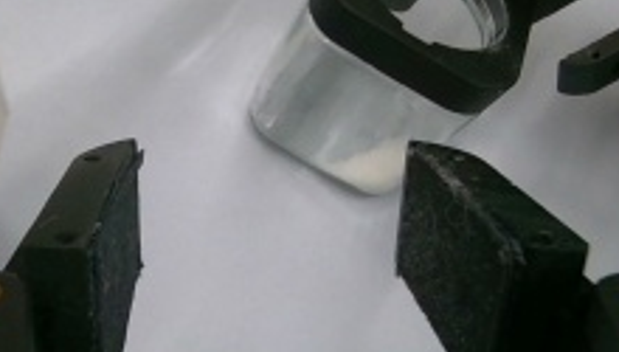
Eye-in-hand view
* **jar (x, y):** (x=403, y=38)
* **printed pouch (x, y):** No printed pouch in view.
* **scale position in the image:** Not found.
* **the point at (x=322, y=94) distance to camera:** 22.4 cm.
